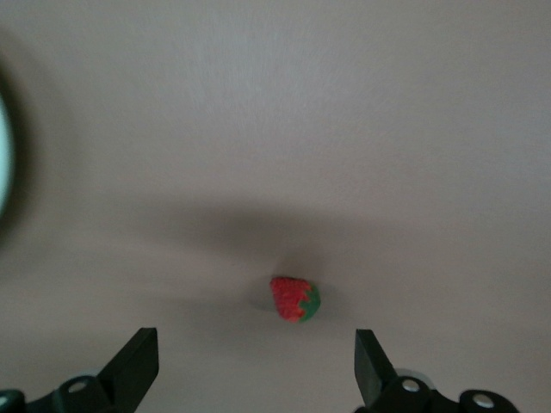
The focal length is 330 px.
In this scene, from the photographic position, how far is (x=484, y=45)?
0.741 feet

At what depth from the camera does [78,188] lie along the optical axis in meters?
0.232

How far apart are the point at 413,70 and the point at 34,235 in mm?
291

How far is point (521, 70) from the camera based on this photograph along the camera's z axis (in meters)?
0.230

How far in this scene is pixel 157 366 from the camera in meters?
0.151

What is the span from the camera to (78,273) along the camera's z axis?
9.57 inches

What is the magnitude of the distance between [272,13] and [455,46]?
4.97 inches

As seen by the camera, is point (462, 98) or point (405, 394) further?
point (462, 98)

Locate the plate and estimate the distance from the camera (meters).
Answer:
(4, 154), 0.200 meters

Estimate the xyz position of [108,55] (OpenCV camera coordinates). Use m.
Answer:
(-0.111, -0.102, 0.217)

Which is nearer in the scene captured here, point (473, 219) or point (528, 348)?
point (473, 219)

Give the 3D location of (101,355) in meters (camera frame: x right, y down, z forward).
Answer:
(-0.137, 0.113, 0.256)

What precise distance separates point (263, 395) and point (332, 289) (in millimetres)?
105

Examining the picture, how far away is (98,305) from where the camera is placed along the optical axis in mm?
248

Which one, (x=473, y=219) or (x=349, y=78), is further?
(x=473, y=219)

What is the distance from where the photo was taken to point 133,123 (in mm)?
226

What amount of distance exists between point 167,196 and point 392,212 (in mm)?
163

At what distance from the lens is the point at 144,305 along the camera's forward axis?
0.250 meters
